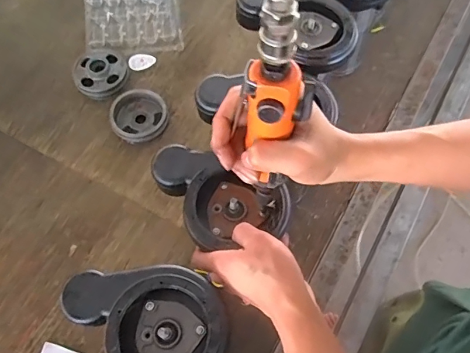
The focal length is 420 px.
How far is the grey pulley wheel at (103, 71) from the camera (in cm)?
72.0
